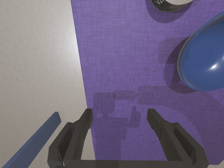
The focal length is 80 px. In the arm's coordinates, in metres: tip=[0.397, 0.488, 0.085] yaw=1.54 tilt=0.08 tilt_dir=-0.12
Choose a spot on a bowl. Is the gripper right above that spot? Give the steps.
Bowl: at (203, 57)
Spot straight below the gripper: (117, 91)
Error right in the picture ~ 0.188 m
Error up in the picture ~ 0.084 m
Picture right, in the arm's axes = (cos(yaw), sin(yaw)) = (cos(1.54), sin(1.54)) = (0.031, 1.000)
Picture up, in the arm's axes = (-sin(yaw), cos(yaw)) = (-1.000, 0.031)
Move = error right * picture right + error up * picture up = 0.188 * (0.031, 1.000) + 0.084 * (-1.000, 0.031) = (-0.078, 0.191) m
New position = tip + move = (0.397, 0.488) + (-0.078, 0.191) = (0.319, 0.679) m
Distance to move = sqrt((-0.078)**2 + 0.191**2) = 0.206 m
Lined up (within 0.02 m)? 0.206 >= 0.02, so no
